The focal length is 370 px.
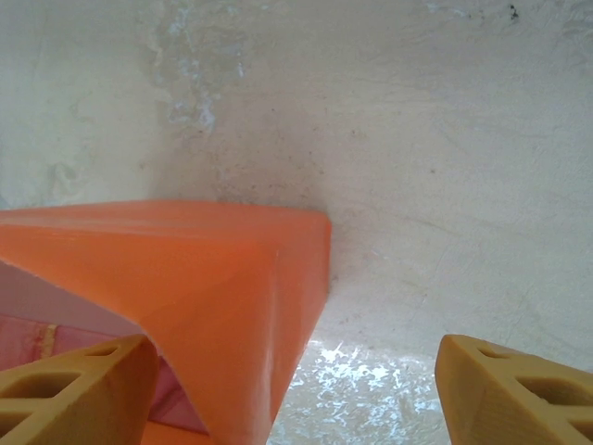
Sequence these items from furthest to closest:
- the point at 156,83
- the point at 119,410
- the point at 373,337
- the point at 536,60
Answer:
1. the point at 156,83
2. the point at 373,337
3. the point at 536,60
4. the point at 119,410

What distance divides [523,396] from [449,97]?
0.712 ft

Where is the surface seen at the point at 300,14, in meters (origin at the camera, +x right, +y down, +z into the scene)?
(0.004, -0.145, 0.256)

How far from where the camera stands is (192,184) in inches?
11.43

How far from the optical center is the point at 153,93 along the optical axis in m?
0.291

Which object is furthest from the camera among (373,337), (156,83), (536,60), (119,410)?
(156,83)

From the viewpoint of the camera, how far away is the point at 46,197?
328mm

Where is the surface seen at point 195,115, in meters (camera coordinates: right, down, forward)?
(-0.077, -0.082, 0.284)

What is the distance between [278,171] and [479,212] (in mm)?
142

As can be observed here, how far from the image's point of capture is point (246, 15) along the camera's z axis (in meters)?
0.265

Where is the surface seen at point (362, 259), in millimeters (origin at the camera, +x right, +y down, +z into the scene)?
(50, 28, 264)

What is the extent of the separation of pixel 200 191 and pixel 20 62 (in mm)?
205

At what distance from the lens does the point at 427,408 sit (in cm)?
26.5

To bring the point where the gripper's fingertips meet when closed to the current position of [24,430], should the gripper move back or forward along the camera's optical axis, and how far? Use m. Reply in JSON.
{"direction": "back", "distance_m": 0.038}

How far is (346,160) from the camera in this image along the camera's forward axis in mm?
260

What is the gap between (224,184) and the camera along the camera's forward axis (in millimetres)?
284

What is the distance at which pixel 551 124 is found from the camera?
226mm

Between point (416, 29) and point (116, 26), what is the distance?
233 millimetres

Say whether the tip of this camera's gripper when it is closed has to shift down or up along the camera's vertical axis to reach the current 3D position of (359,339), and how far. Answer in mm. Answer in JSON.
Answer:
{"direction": "down", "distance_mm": 55}

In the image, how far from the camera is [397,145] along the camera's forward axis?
250mm

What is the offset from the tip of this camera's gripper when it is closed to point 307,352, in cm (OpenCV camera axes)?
(0.9, 6.9, 18.9)

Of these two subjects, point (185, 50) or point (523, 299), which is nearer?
point (523, 299)

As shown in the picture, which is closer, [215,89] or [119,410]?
[119,410]

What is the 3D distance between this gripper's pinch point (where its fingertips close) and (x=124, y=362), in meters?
0.041

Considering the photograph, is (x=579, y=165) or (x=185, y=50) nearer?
(x=579, y=165)

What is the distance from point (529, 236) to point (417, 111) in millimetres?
110
